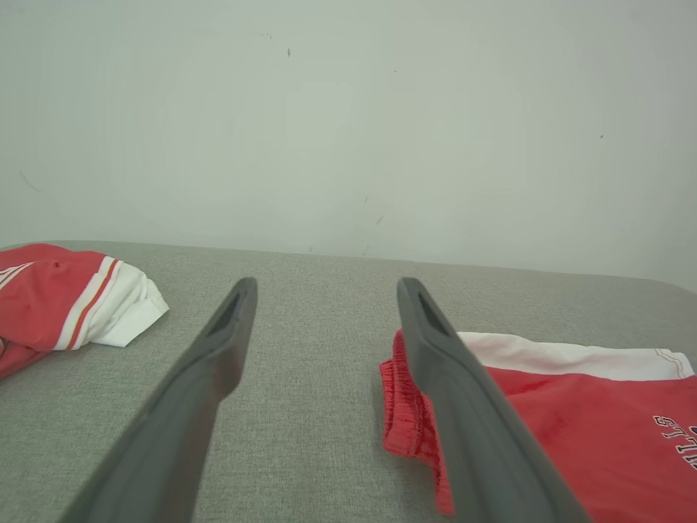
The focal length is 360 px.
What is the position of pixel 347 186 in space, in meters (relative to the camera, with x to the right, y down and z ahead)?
(-0.003, -0.126, 0.594)

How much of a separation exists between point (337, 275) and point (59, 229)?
1.581ft

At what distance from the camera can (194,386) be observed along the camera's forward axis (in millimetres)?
69

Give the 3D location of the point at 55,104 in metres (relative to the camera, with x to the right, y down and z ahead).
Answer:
(-0.418, -0.224, 0.460)

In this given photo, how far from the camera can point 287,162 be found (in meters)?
0.557

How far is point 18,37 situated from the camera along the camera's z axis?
0.415 meters

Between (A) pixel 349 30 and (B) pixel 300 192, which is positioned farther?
(B) pixel 300 192

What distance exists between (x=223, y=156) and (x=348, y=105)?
0.681 ft

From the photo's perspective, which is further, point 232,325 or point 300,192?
point 300,192

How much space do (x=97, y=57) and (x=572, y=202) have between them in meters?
0.813

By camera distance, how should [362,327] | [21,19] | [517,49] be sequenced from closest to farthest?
[362,327] → [21,19] → [517,49]

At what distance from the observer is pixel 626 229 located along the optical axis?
732 mm

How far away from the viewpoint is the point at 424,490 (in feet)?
0.673

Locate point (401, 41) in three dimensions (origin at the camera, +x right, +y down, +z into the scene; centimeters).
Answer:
(7.7, -32.0, 50.8)

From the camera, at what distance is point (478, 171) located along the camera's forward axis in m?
0.621

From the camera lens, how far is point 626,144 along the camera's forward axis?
0.648m

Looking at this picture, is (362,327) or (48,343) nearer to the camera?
(48,343)

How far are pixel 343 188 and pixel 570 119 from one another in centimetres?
40.0

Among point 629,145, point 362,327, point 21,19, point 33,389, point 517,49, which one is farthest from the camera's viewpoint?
point 629,145

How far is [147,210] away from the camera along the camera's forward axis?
0.549m

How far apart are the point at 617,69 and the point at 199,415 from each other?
30.68 inches

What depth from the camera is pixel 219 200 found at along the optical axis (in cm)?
56.5

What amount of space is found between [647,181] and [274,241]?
70.9cm
